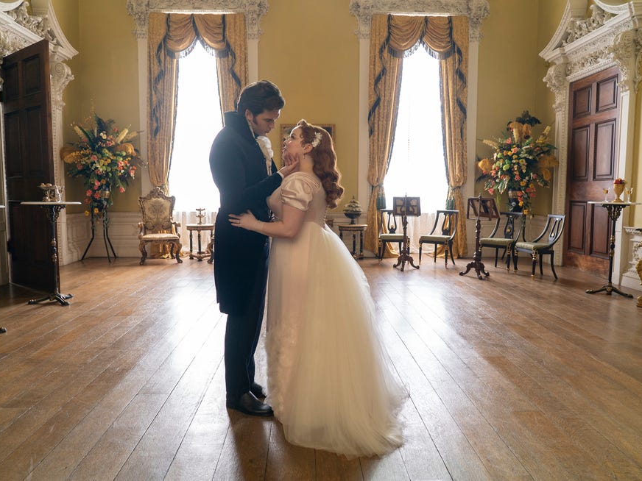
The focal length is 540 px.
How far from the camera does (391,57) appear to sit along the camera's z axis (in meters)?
9.20

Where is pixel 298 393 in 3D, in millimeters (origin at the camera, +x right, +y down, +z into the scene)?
(-101, 688, 2414)

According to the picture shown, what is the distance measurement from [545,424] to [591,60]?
6547 millimetres

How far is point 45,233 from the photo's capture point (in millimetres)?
6011

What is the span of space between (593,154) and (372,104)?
351cm

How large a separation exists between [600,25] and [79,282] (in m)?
7.52

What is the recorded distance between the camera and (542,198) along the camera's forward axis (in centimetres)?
906

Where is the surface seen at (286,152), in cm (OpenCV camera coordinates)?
(-16, -42, 257)

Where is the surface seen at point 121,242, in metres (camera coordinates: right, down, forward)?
(-3.46, 0.03, 9.24)

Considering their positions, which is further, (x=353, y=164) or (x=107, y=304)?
(x=353, y=164)

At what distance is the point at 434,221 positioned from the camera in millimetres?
9460

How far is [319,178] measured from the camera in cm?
255

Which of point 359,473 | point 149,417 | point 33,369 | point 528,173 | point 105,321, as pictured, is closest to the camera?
point 359,473

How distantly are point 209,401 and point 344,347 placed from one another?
0.92 metres

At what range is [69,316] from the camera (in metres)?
4.83

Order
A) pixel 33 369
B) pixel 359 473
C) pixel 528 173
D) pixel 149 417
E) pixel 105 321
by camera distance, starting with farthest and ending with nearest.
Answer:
pixel 528 173, pixel 105 321, pixel 33 369, pixel 149 417, pixel 359 473

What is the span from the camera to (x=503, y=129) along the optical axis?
9.40 m

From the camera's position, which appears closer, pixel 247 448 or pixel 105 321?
pixel 247 448

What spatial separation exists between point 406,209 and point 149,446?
6.16 metres

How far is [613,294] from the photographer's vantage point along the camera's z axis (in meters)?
6.08

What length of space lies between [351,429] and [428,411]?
2.04 ft

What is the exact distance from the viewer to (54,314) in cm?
492
